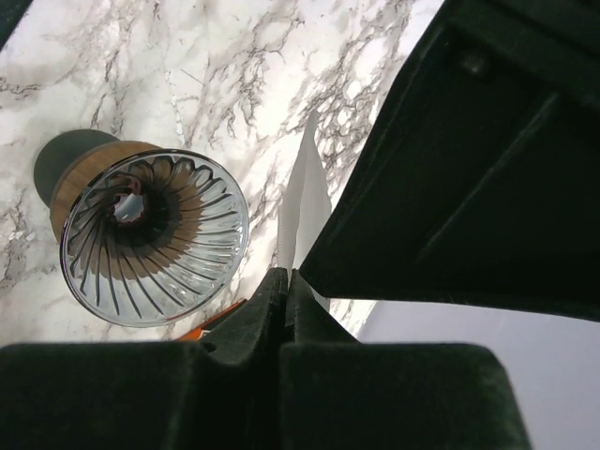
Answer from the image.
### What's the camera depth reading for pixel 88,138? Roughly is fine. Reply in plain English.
It's about 32 centimetres away.

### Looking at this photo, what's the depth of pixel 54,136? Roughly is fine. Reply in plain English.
33 centimetres or so.

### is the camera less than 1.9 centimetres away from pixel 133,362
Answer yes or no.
no

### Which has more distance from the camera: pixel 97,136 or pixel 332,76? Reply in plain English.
I think pixel 332,76.

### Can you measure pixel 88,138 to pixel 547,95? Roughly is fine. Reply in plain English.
It's about 36 centimetres.

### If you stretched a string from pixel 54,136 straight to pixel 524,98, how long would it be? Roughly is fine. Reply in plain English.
It's about 38 centimetres.

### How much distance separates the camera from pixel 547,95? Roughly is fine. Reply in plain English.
That's 6 centimetres.

